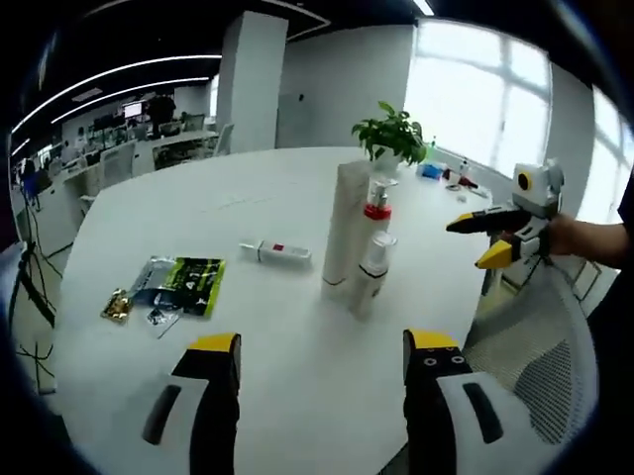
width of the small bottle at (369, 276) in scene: 3.3 cm
